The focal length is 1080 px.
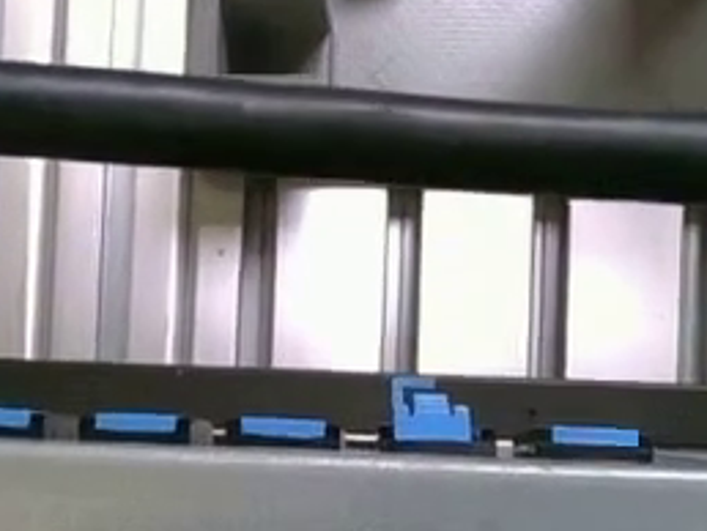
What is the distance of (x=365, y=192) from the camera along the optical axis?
11.86 inches

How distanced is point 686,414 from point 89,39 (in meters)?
0.187

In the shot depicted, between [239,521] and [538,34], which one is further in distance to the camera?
[538,34]

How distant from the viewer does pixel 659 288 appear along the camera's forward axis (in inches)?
11.59

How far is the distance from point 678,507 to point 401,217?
7.27 inches

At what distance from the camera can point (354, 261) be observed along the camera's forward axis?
0.967 feet

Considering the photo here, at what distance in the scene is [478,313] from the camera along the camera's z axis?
0.293 m

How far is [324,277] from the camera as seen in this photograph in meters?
0.294

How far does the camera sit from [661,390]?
0.900 ft

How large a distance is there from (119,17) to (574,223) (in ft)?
0.446

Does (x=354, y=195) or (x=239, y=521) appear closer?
(x=239, y=521)

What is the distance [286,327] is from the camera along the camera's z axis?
29.1 centimetres

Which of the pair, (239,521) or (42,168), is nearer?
(239,521)

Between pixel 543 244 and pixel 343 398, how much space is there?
0.228 feet

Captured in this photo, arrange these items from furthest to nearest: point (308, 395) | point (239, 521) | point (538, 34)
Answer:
1. point (538, 34)
2. point (308, 395)
3. point (239, 521)

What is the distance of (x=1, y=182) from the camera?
0.974ft

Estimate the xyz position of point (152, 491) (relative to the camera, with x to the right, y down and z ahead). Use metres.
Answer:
(-0.023, 0.025, 0.118)

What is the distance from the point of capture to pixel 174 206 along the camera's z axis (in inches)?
11.67

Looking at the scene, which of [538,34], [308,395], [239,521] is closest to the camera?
[239,521]

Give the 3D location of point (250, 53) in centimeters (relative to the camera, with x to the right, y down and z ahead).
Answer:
(-2.7, -5.4, 28.4)

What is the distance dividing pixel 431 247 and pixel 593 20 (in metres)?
0.073

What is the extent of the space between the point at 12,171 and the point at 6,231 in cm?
1.7

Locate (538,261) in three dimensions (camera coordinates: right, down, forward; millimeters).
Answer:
(49, -1, 295)
